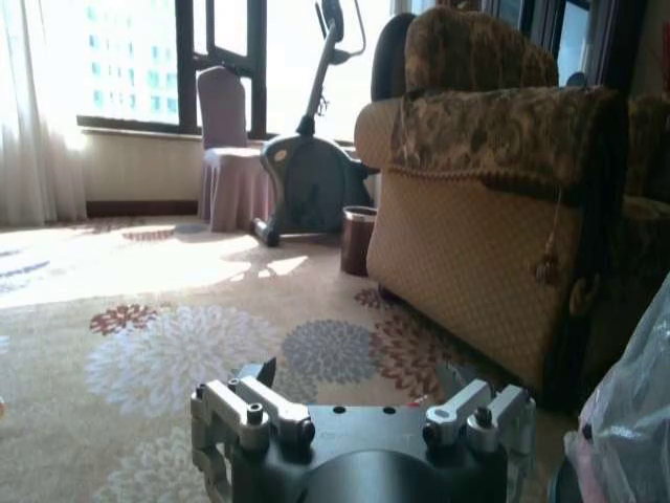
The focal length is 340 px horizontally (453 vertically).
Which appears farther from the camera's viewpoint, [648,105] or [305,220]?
[305,220]

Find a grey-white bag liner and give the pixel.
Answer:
(632, 411)

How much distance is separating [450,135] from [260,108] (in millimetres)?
2414

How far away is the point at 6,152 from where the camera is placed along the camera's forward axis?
2.08 meters

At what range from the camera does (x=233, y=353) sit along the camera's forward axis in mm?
1100

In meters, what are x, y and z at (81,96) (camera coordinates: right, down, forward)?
(-1.853, -0.846, 2.416)

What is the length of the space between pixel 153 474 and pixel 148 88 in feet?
8.53

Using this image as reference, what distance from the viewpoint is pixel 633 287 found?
1.00 meters

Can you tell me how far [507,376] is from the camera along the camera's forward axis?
3.565ft

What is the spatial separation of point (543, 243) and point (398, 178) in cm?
65.5

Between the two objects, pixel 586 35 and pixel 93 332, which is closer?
pixel 93 332

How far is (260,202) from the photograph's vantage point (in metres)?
2.50

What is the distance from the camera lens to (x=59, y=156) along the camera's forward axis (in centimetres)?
224.2

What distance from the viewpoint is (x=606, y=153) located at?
84.7 cm

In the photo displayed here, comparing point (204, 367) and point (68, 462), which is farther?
point (204, 367)

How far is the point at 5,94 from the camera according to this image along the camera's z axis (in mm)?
2047

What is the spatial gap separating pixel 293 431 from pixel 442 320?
1.18 m

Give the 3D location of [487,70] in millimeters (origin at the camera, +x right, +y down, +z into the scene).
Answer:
(630, -594, 1459)
